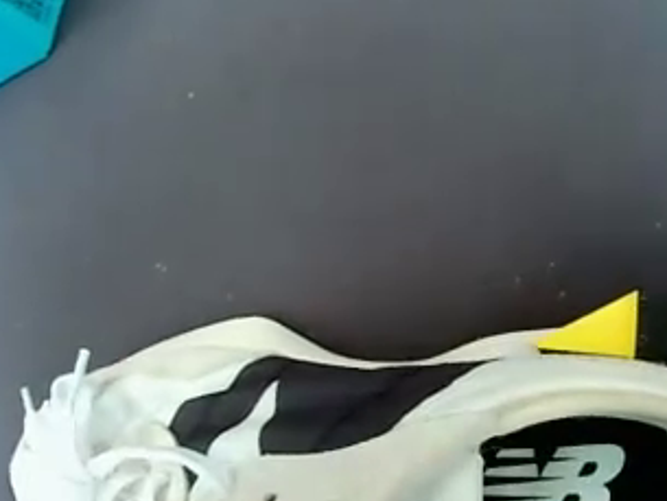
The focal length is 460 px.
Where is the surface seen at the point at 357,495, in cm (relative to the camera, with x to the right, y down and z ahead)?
(0.4, 4.6, 7.9)

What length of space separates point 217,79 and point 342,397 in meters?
0.17

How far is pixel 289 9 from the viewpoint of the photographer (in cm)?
20.7

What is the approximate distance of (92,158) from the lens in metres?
0.22

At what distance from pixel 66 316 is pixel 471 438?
8.45 inches

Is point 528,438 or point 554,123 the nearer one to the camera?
point 528,438

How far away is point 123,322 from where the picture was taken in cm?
20.6

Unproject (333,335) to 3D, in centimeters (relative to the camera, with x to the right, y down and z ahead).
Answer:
(0.0, 3.4, 18.2)

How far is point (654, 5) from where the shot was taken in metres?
0.17

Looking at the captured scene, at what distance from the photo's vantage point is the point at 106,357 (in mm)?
206

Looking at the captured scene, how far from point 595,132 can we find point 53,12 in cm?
32.2

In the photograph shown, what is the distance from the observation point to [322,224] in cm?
18.9

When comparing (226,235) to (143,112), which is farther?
(143,112)

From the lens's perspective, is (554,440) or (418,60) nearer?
(554,440)

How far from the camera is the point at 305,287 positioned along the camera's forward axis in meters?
0.19

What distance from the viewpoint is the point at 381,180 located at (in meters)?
0.19

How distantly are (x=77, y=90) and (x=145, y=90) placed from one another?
0.06 meters

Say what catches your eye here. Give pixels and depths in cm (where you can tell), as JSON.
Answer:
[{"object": "black printed insole", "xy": [578, 478], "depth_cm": 12.2}, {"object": "white laces", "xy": [64, 429]}]
